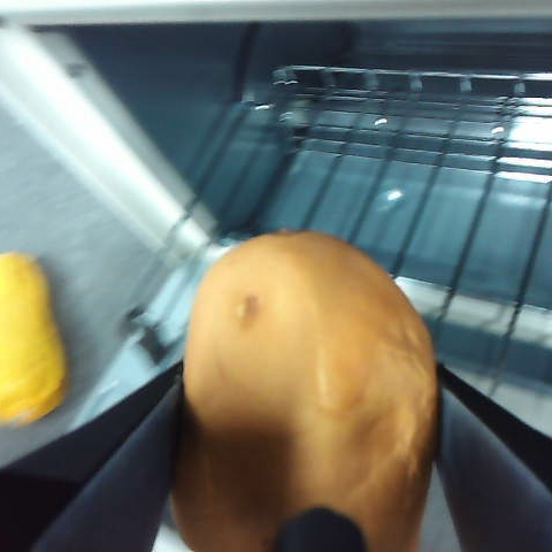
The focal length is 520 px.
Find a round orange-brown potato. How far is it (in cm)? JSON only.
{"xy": [311, 384], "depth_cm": 9.0}
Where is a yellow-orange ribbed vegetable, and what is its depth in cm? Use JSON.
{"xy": [17, 362], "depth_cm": 29.5}
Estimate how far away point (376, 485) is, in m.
0.091
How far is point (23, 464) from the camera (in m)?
0.079
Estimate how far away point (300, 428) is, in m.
0.089
